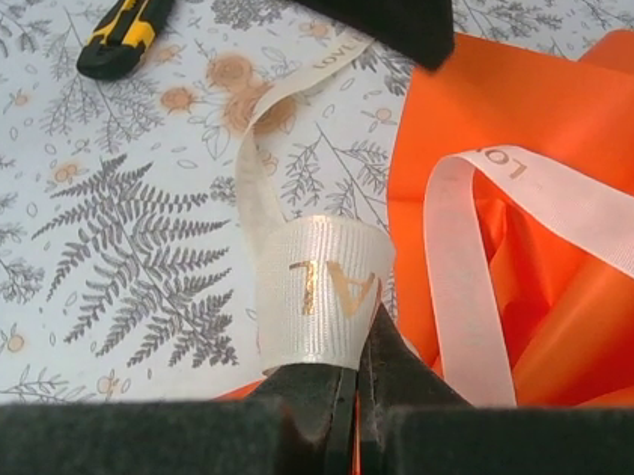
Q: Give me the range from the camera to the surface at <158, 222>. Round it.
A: 34 cm
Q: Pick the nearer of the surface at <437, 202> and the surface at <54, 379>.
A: the surface at <437, 202>
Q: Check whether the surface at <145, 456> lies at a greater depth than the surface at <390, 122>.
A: no
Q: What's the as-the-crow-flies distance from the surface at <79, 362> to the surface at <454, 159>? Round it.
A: 21 cm
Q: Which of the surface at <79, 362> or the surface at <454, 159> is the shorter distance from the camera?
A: the surface at <454, 159>
